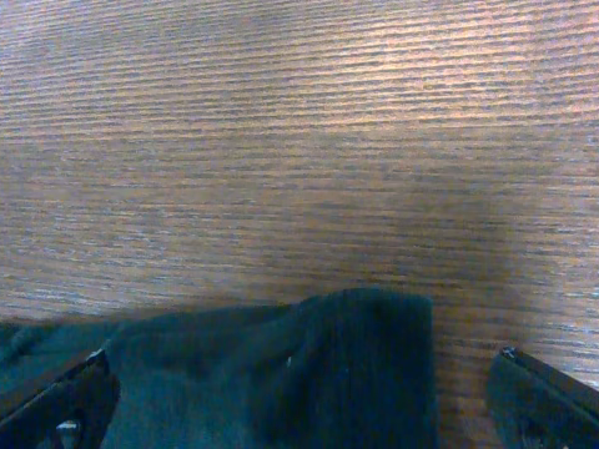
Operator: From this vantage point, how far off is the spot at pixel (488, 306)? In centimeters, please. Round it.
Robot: roughly 10 centimeters
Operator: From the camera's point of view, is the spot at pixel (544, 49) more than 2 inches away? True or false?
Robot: true
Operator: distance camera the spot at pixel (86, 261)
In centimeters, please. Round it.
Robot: roughly 13 centimeters
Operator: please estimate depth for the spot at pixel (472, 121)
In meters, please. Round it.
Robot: roughly 0.11 meters
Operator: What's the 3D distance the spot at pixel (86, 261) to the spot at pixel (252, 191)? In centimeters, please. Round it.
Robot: roughly 6 centimeters
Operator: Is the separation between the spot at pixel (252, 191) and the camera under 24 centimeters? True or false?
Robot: true
